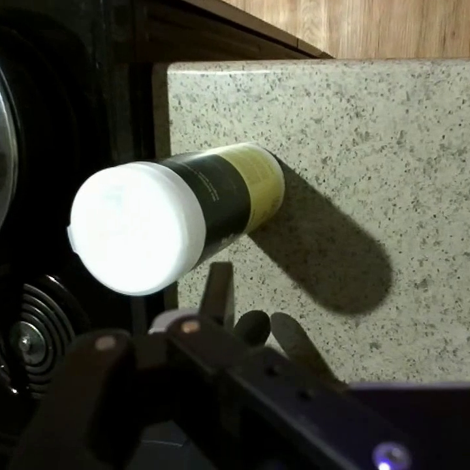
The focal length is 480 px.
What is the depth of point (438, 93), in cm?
42.0
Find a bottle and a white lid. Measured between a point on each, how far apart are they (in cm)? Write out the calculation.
Bottle: pixel (162, 211), depth ≈ 28.8 cm
White lid: pixel (136, 230), depth ≈ 29.5 cm
Gap across the image ≈ 2.1 cm
Depth gap = 29.5 - 28.8 = 0.7 cm
Straight-line distance = √(gap across the image² + depth gap²) = √(2.1² + 0.7²) = 2.2 cm
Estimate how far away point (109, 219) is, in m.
0.30
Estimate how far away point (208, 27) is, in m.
0.62
